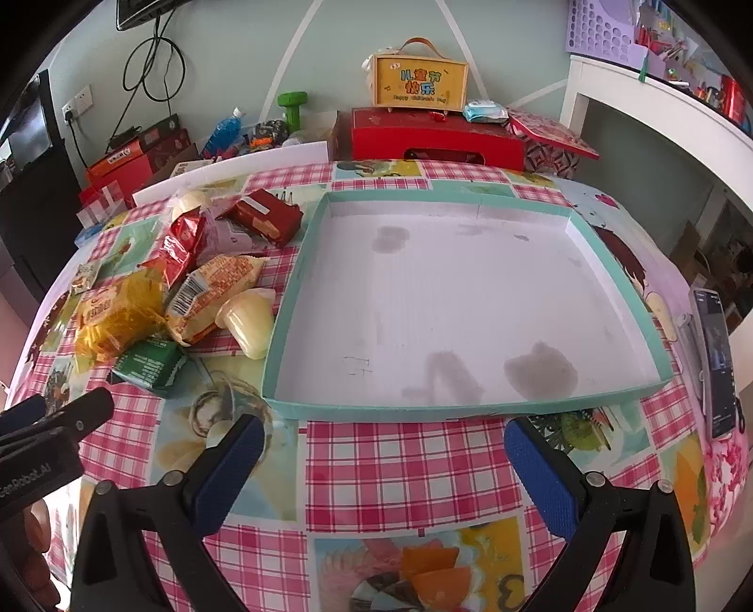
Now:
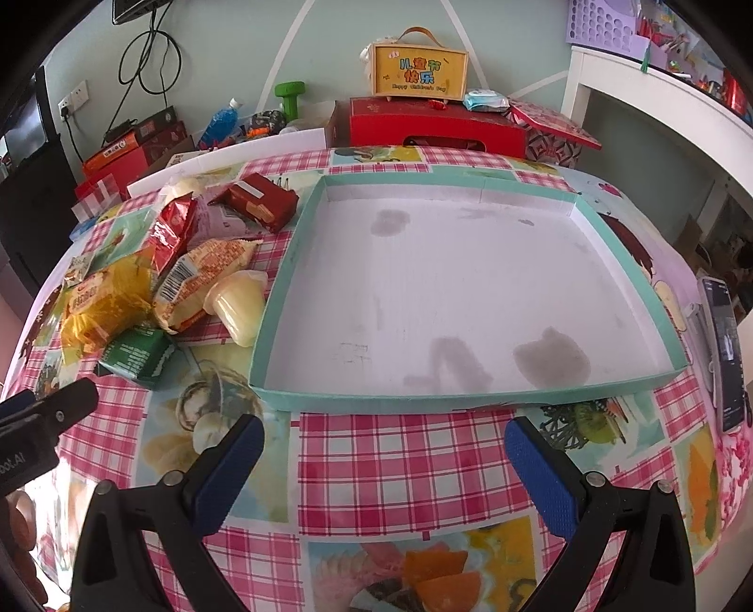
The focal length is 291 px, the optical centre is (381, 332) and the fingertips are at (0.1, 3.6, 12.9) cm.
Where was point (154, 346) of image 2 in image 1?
[168, 358]
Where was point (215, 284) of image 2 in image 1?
[227, 301]
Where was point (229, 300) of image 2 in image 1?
[240, 316]
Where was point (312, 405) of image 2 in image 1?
[318, 414]
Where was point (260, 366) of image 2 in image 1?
[270, 379]
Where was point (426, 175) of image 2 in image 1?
[426, 192]
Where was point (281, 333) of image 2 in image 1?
[289, 347]
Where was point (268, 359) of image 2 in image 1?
[278, 372]
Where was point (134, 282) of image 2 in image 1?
[148, 296]
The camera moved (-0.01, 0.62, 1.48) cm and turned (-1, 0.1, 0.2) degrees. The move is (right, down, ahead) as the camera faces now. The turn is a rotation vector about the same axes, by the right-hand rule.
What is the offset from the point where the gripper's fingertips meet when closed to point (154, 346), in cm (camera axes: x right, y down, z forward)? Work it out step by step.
In image 1: (168, 358)
Lens distortion: too large to triangulate
Depth ~ 15.0 cm
Right of the camera ~ -15.2 cm
Down from the camera ~ 1.0 cm
Offset = (right, down, depth) - fingertips = (-15.2, 1.0, 15.0) - (0.1, 3.6, 12.9) = (-15.3, -2.6, 2.1) cm
Would closing now pinch that exact spot? no
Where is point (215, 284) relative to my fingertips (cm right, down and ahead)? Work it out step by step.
In image 1: (227, 301)
Lens distortion: too large to triangulate
Depth ~ 15.8 cm
Right of the camera ~ -10.3 cm
Down from the camera ~ -3.0 cm
Offset = (right, down, depth) - fingertips = (-10.3, -3.0, 15.8) - (0.1, 3.6, 12.9) = (-10.4, -6.6, 2.9) cm
Would closing now pinch that exact spot? no
